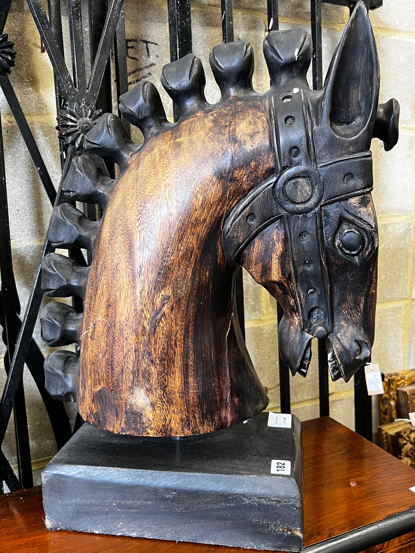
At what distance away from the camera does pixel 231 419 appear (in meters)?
0.59

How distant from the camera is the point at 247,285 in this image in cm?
111

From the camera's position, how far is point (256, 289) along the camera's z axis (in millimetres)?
1122

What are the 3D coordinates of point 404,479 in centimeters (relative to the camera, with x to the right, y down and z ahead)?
(29, 30, 71)

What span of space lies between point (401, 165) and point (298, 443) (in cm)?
85

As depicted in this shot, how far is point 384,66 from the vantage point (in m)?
1.18

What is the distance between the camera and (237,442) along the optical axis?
63cm

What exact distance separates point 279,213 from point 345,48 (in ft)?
0.55

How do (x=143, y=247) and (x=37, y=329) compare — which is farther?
(x=37, y=329)

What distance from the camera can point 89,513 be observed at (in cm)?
59

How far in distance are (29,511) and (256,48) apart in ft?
3.21

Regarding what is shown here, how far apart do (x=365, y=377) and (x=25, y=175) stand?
0.91 m

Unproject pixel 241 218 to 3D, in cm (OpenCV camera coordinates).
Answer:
(4, -6, 52)

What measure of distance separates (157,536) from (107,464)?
104 millimetres

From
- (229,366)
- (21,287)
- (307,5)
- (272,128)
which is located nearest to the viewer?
(272,128)

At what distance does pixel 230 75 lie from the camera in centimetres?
53

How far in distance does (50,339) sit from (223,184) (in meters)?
0.32

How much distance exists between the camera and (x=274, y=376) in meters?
1.17

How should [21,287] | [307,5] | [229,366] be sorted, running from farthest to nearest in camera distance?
[307,5], [21,287], [229,366]

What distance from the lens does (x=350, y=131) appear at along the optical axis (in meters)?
0.49

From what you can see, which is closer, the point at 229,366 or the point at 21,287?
the point at 229,366

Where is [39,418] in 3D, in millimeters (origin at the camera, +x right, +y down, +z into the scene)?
(-334, 282, 963)

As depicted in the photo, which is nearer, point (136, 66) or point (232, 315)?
point (232, 315)
